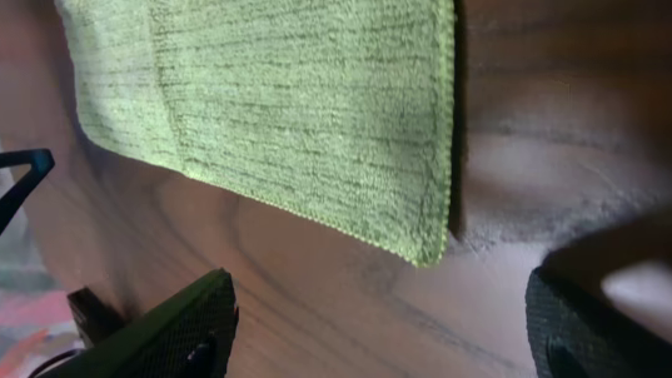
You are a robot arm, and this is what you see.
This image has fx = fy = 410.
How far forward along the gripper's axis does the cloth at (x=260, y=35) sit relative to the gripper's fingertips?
The remaining forward travel before the fingers are even with the cloth at (x=260, y=35) is 66 mm.
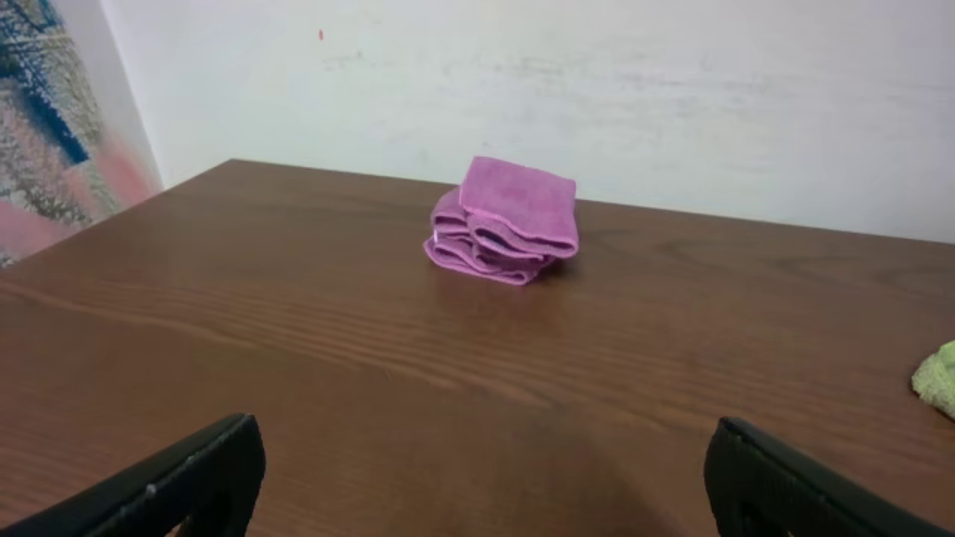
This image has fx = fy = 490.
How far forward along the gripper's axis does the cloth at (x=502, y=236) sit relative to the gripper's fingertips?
The remaining forward travel before the fingers are even with the cloth at (x=502, y=236) is 311 mm.
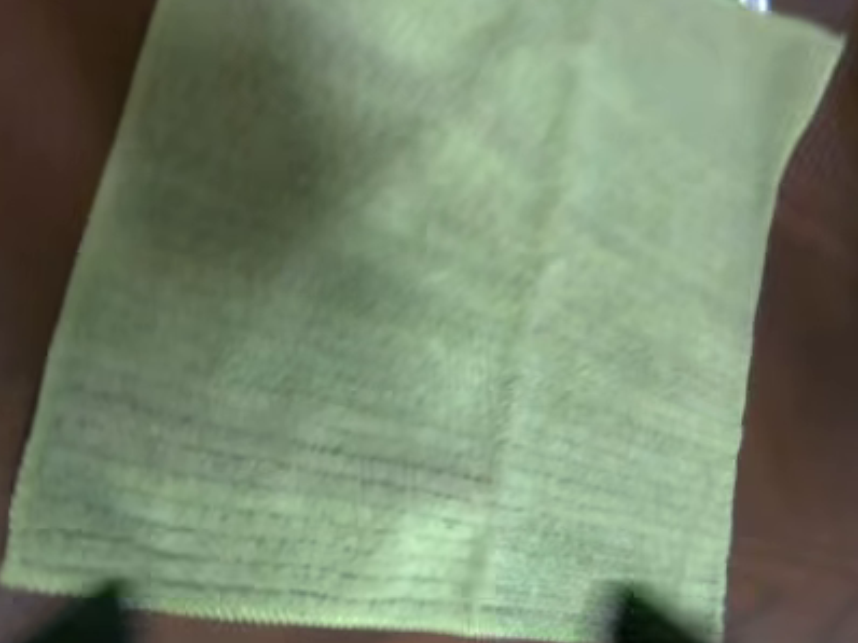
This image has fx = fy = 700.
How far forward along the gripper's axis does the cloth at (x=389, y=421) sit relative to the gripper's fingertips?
The remaining forward travel before the fingers are even with the cloth at (x=389, y=421) is 131 mm.
